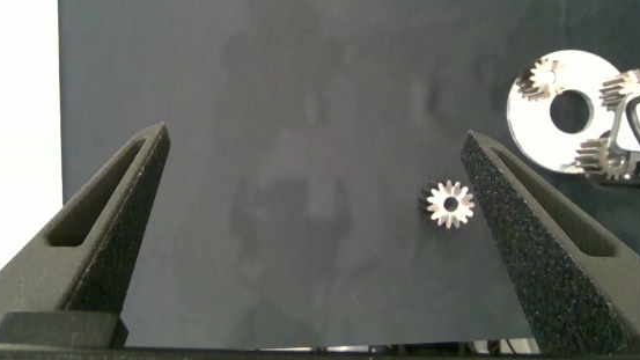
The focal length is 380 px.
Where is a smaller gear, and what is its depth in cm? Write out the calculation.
Location: (448, 199)
Opposite edges: (444, 182), (452, 226)
Size in pixels = √((452 − 444)² + (226 − 182)²) = 45 px
True size ≈ 4.8 cm
Depth = focal length × true size ÷ size in pixels = 380 × 4.8 ÷ 45 = 40.5 cm
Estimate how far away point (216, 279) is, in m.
0.43
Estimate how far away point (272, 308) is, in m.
0.43
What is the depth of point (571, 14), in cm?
43.8
